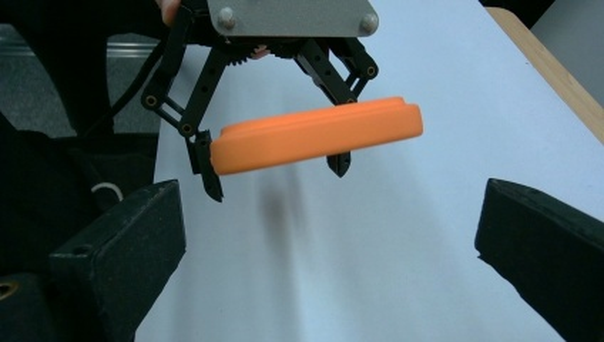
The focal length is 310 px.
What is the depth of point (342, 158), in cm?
19.8
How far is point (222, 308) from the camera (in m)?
0.21
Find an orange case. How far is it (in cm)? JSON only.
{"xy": [275, 140], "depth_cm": 9.5}
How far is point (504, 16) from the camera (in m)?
0.57
